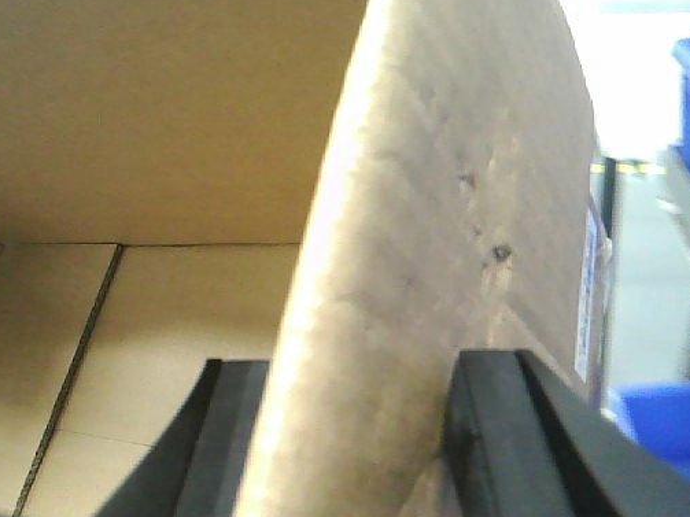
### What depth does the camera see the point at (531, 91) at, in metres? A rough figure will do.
0.15 metres

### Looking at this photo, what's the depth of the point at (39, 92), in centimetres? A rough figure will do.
29 centimetres

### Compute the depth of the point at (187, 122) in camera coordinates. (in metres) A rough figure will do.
0.28 metres

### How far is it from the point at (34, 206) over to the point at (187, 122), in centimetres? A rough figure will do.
15 centimetres

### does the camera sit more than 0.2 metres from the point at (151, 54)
yes

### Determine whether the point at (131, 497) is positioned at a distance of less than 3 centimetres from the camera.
no

